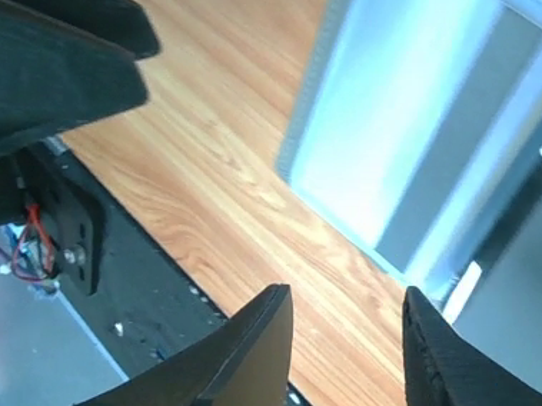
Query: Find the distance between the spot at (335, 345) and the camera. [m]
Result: 0.247
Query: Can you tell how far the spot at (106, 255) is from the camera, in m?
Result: 0.390
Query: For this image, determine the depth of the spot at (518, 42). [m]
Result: 0.139
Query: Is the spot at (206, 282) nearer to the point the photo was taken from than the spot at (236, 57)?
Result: no
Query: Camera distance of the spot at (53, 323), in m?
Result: 0.504
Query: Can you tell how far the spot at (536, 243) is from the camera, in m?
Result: 0.148
